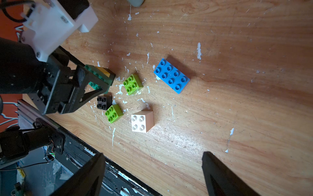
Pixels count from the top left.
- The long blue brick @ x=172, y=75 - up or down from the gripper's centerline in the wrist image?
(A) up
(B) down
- (A)
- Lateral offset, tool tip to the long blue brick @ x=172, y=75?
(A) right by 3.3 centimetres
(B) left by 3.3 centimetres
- (A)
